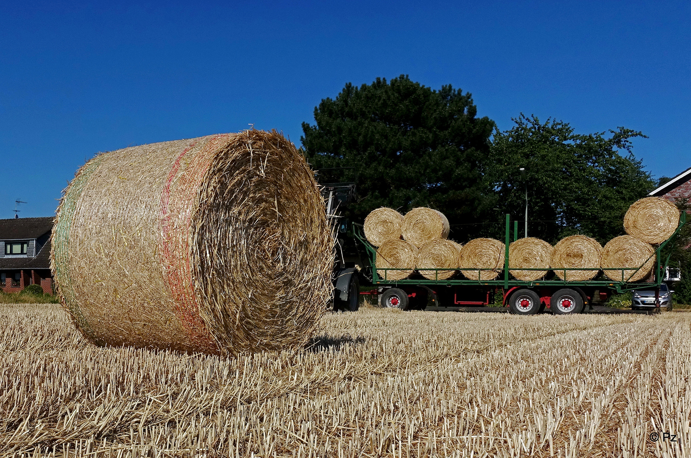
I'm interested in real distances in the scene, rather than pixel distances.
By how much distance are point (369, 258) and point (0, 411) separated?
1431cm

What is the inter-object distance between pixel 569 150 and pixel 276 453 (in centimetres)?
3016

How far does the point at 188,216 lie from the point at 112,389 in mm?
1743

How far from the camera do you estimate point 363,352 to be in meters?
6.36

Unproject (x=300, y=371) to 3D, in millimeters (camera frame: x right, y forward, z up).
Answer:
(-408, 5391, -1289)

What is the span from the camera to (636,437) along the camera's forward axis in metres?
3.20

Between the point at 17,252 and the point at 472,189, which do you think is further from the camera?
the point at 17,252

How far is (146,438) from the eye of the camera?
10.8 feet

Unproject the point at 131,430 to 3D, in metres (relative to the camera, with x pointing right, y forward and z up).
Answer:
(-1.19, 3.32, -1.12)

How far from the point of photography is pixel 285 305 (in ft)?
22.0

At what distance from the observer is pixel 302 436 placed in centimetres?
344

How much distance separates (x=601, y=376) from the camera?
527 centimetres

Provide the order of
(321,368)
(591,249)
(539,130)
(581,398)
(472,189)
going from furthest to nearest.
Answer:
(539,130) > (472,189) > (591,249) > (321,368) > (581,398)

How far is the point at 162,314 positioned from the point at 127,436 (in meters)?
2.35

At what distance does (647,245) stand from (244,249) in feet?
37.7

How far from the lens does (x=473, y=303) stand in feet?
55.1

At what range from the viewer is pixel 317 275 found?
7129 mm

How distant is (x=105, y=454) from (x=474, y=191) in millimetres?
22973

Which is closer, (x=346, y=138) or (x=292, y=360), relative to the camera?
(x=292, y=360)

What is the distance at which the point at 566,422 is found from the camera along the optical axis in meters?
3.79

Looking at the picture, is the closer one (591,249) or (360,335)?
(360,335)

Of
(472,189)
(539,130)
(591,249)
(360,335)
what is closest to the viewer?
(360,335)

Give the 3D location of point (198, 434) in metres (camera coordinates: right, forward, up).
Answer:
(-0.83, 3.38, -1.16)
